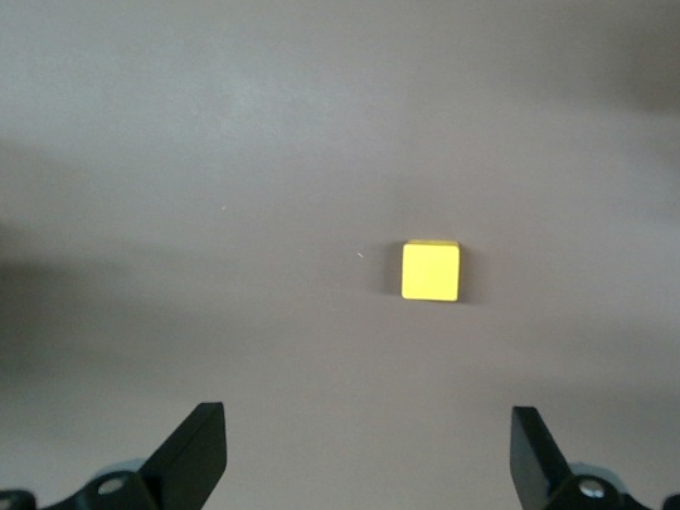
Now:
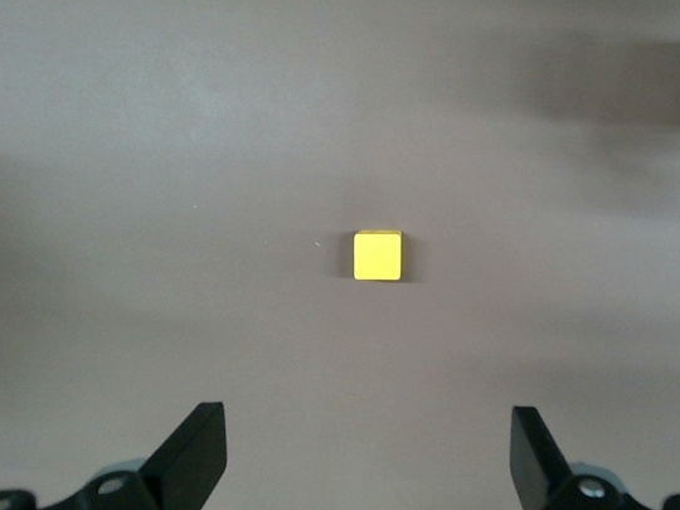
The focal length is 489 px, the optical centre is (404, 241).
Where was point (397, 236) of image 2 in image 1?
[454, 248]
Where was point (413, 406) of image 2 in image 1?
[465, 448]
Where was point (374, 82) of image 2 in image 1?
[431, 67]
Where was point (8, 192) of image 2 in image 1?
[27, 187]
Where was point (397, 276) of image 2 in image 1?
[453, 296]
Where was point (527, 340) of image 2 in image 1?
[605, 377]
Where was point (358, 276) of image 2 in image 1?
[406, 294]
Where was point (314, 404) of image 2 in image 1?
[350, 439]
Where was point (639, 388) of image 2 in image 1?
out of view
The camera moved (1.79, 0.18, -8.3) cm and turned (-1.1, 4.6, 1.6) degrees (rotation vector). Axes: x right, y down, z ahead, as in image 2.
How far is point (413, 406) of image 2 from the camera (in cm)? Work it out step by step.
Same point in image 1: (465, 448)
Lens distortion: small
Corrected for the turn = (465, 448) rotated by (1.1, -4.6, -1.6) degrees = (431, 434)
Shift in y = 434 − 406 = 28 px
Pixels from centre = 434 − 241 = 193 px
Depth = (focal length × move down − pixels from centre × move ahead) / shift = (489 × 0.18 − 193 × (-8.3)) / 28 = (88.02 − (-1601.9)) / 28 = 1689.92 / 28 = 60.4 cm
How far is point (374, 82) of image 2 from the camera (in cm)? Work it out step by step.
Same point in image 1: (431, 67)
Lens distortion: small
Corrected for the turn = (431, 67) rotated by (1.1, -4.6, -1.6) degrees = (387, 56)
Shift in y = 56 − 82 = -26 px
Pixels from centre = 56 − 241 = -185 px
Depth = (focal length × move down − pixels from centre × move ahead) / shift = (489 × 0.18 − (-185) × (-8.3)) / (-26) = (88.02 − 1535.5) / (-26) = -1447.48 / (-26) = 55.7 cm
